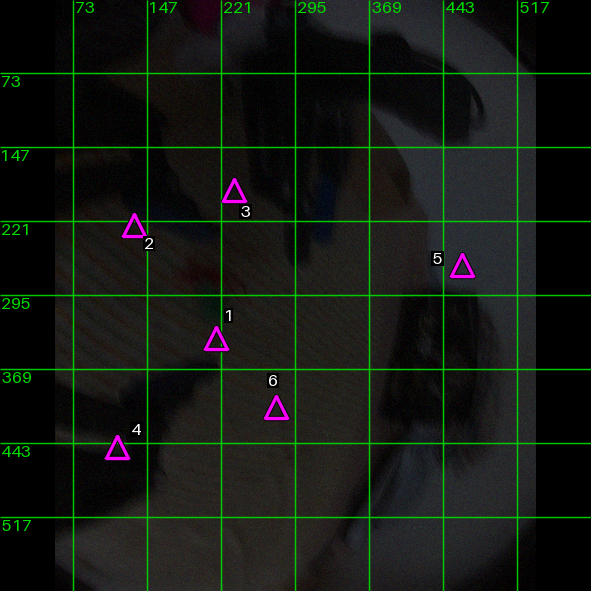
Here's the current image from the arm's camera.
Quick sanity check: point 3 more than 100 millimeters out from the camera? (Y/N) Y
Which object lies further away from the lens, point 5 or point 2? point 5
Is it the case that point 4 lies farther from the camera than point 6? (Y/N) N
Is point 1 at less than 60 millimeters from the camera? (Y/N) N
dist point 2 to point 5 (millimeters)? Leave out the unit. 993
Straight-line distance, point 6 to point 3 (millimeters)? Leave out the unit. 178
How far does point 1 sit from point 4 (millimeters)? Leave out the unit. 105
